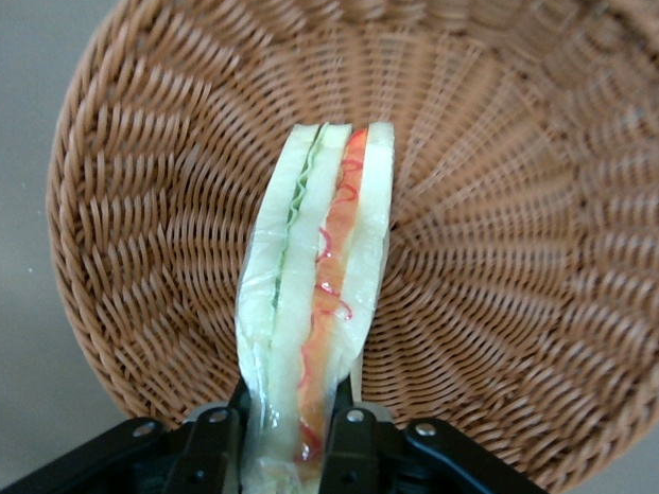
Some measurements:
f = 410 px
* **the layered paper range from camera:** no layered paper in this image
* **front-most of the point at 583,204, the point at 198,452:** the point at 198,452
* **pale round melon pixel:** pale round melon not visible
